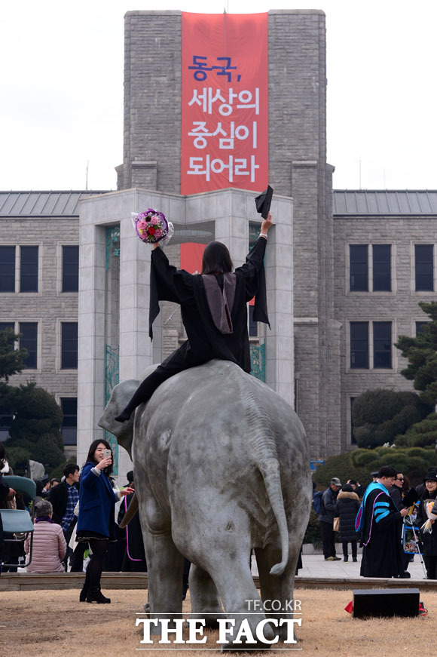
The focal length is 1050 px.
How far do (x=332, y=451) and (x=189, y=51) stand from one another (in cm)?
1863

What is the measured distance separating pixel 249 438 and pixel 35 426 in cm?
4012

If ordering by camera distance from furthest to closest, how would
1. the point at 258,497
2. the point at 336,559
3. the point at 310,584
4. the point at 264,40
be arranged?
the point at 264,40 → the point at 336,559 → the point at 310,584 → the point at 258,497

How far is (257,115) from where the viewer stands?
40.9 meters

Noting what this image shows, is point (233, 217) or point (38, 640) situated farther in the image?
point (233, 217)

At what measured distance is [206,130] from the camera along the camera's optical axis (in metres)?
40.7

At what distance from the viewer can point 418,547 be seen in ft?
54.3

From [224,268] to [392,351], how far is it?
144 ft

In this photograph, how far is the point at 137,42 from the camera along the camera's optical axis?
4647 cm

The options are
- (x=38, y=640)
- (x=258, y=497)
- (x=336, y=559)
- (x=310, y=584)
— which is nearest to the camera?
(x=258, y=497)

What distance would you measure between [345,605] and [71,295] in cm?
4297

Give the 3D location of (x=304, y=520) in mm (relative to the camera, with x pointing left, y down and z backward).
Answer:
(-553, 1238, -6793)

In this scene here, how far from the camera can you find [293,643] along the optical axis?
22.4ft

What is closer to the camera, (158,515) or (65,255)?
(158,515)

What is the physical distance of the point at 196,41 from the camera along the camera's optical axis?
41.2 metres

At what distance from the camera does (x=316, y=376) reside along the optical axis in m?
46.1

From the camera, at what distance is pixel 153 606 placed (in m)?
7.41

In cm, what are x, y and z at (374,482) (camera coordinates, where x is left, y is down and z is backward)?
(-189, 187, -1278)

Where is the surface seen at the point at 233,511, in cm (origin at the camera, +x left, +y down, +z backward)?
(-9, 109, -628)

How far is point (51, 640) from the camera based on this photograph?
747 cm

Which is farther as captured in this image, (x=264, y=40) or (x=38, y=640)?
(x=264, y=40)

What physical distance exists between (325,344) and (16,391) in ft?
45.4

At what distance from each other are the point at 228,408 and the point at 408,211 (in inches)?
1861
